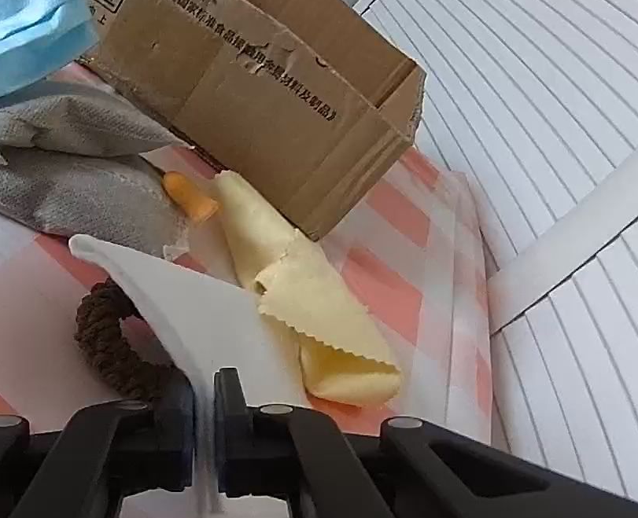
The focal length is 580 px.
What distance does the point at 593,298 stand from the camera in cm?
40.5

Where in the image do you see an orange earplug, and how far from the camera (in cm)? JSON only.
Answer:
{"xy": [189, 194], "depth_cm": 22.1}

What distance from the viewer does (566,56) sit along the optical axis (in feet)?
1.87

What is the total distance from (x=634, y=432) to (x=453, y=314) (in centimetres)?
15.0

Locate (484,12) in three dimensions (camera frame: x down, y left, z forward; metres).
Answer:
(-0.324, -0.235, 0.720)

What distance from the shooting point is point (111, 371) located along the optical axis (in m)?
0.17

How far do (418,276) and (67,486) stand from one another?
323mm

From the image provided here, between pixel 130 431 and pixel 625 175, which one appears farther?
pixel 625 175

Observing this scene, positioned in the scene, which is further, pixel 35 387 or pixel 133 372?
pixel 133 372

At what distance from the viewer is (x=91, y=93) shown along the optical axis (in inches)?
7.83

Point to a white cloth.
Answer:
(200, 312)

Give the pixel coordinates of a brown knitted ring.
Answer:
(106, 336)

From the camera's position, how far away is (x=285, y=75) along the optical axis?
0.26m

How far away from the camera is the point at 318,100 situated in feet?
0.87

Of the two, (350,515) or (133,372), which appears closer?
(350,515)

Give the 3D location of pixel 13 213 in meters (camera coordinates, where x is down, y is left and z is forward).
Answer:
(-0.016, 0.104, 0.183)

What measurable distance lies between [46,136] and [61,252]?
0.04 m

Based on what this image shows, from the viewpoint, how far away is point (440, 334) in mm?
341

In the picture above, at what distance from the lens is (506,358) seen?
1.468ft

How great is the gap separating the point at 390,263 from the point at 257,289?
138 millimetres
